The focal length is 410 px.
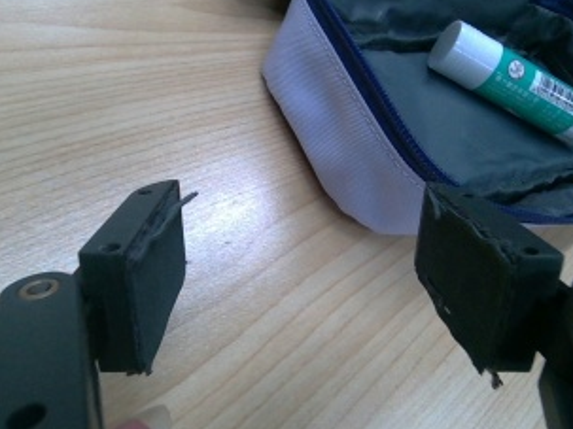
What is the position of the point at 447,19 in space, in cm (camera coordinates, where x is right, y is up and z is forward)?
(9.1, 11.0, 23.4)

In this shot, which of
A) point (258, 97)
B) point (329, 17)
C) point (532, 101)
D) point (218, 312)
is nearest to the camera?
point (218, 312)

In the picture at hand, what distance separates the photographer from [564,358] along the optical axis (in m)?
0.068

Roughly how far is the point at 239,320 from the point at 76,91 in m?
0.097

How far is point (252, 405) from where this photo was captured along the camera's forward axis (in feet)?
0.393

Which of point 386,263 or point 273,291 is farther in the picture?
point 386,263

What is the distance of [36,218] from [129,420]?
0.208 feet

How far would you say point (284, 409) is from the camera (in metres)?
0.123

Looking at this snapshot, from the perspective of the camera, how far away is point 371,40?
204 mm

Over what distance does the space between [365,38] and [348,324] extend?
0.138 m

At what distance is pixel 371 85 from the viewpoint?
0.133 metres

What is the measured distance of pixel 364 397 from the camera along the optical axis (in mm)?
134

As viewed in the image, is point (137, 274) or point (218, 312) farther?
point (218, 312)

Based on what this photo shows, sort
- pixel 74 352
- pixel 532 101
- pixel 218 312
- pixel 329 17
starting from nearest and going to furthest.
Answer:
pixel 74 352
pixel 218 312
pixel 329 17
pixel 532 101

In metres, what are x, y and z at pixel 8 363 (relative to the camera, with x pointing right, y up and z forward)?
(-0.038, -0.020, 0.054)

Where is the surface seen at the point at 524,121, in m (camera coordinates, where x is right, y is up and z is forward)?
(0.131, 0.051, 0.229)

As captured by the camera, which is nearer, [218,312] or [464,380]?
[218,312]

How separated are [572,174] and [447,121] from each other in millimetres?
73

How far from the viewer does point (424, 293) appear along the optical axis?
0.531 feet

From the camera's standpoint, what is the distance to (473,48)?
0.666ft

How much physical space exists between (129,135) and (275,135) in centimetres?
5.6

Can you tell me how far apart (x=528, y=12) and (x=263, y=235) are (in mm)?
230

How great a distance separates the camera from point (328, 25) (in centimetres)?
14.9
